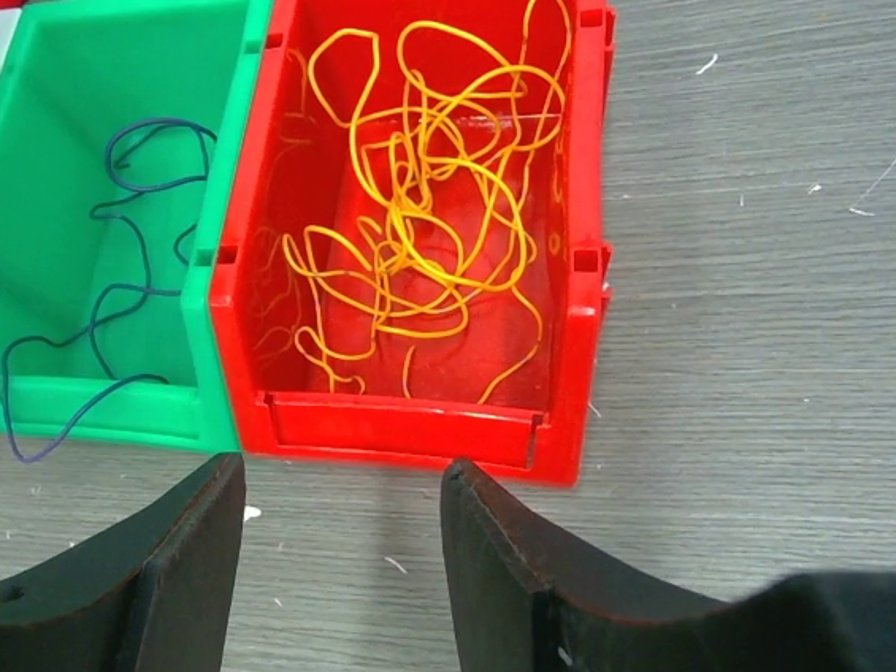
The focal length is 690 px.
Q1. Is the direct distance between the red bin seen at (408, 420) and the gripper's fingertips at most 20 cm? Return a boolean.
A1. true

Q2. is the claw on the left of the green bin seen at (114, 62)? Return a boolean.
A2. false

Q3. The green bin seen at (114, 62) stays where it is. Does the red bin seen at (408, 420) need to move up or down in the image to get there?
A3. up

